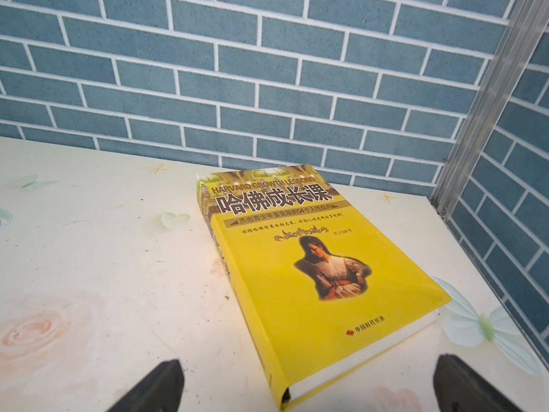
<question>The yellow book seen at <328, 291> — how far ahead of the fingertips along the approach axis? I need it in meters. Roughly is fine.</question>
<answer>0.12</answer>
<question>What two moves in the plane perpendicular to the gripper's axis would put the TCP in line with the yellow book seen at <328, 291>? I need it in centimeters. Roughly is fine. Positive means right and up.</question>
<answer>(2, -7)</answer>
